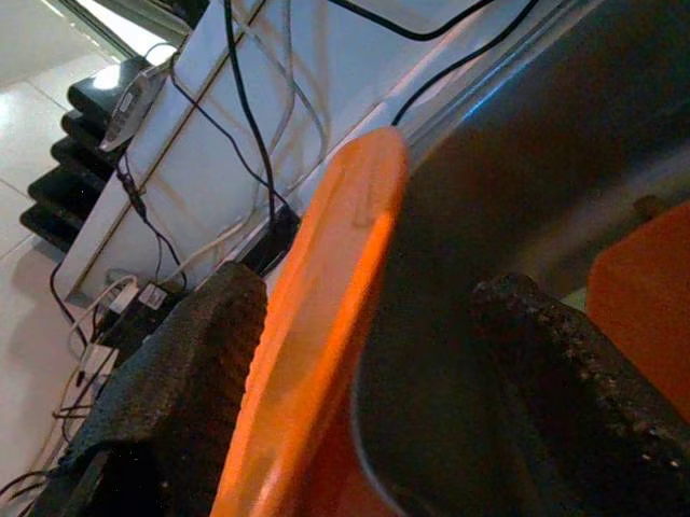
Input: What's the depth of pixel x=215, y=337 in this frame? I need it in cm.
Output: 7.2 cm.
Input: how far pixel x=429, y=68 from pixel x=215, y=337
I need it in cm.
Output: I get 46.0 cm.
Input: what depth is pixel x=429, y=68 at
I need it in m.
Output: Pixel x=429, y=68 sits about 0.463 m away.
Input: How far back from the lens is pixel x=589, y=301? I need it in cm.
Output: Its depth is about 29.2 cm.
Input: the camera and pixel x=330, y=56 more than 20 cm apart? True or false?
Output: true
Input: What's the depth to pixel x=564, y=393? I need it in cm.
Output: The camera is 7.0 cm from pixel x=564, y=393.
